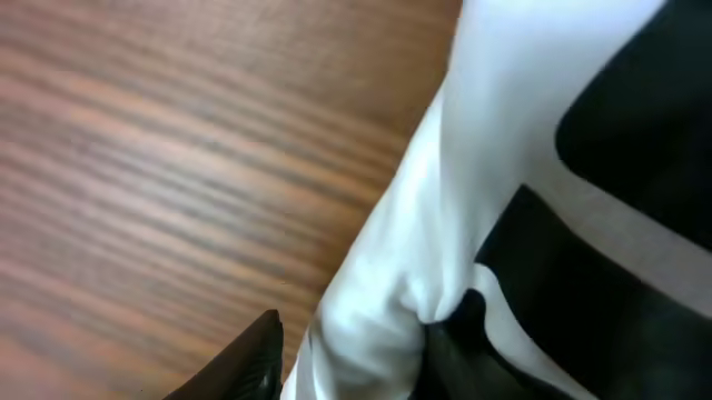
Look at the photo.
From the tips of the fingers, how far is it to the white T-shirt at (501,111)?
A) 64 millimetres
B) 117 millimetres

A

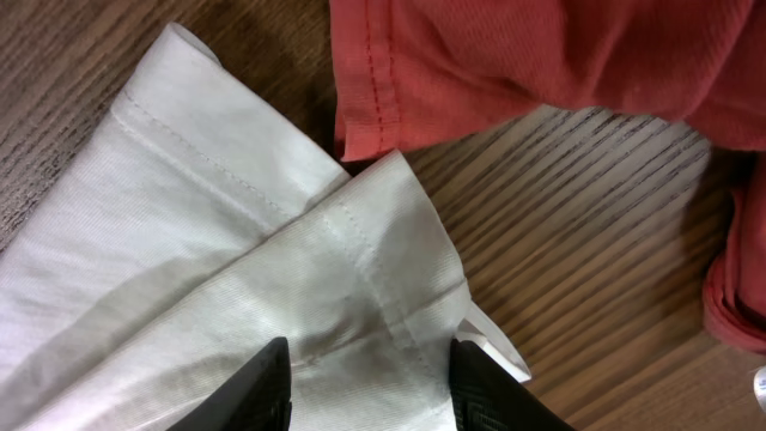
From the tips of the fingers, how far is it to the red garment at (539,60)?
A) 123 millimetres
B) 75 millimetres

B

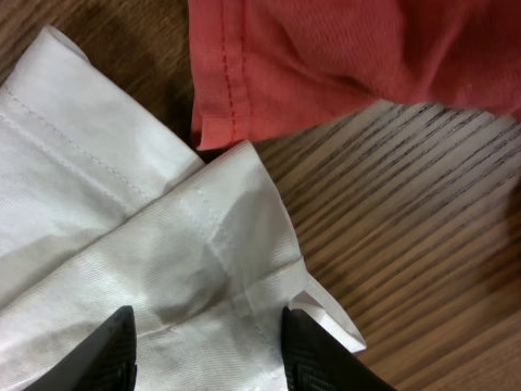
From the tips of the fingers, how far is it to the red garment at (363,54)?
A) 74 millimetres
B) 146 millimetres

A

